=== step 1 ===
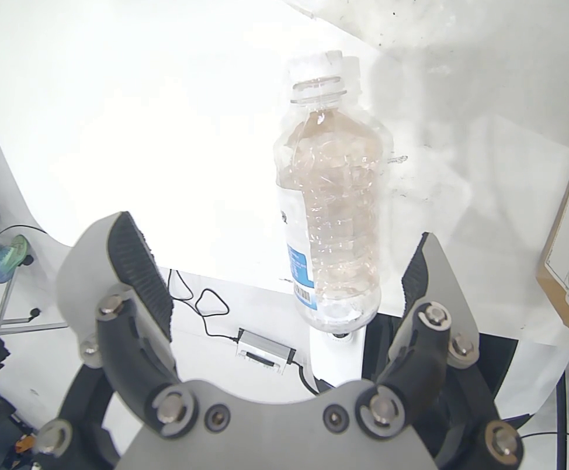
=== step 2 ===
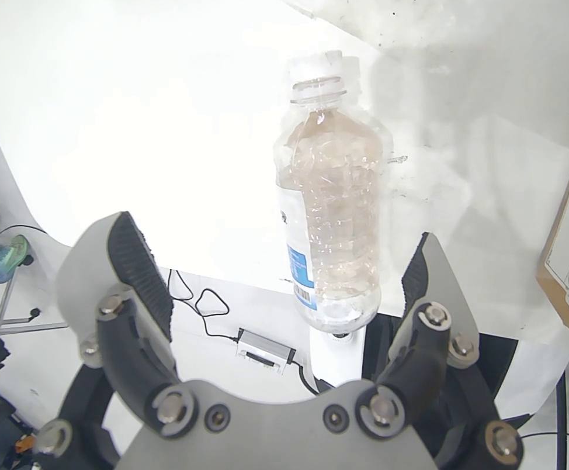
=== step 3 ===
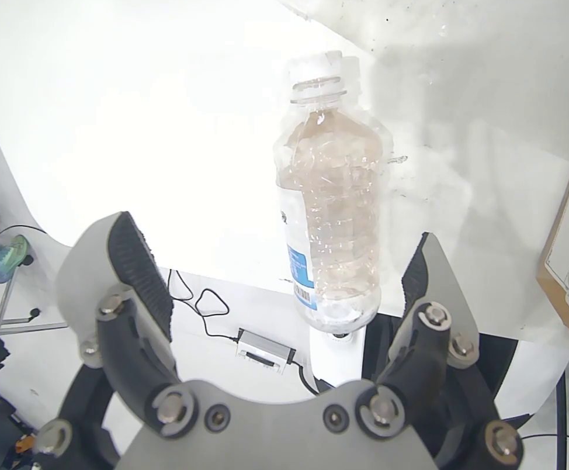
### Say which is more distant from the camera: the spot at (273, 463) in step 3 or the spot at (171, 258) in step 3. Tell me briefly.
the spot at (171, 258) in step 3

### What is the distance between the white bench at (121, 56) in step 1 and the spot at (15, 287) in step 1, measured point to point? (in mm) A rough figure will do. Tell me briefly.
Roughly 2509 mm in a straight line.

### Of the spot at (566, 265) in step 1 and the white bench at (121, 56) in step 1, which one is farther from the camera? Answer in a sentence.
The white bench at (121, 56) in step 1, it's more distant.

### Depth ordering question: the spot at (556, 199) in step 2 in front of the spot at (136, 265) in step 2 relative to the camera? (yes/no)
No

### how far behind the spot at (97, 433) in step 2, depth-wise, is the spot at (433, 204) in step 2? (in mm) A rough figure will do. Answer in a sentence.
That's about 134 mm.

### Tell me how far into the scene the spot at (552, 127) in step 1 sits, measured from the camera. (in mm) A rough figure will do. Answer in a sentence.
It's roughly 157 mm from the lens.

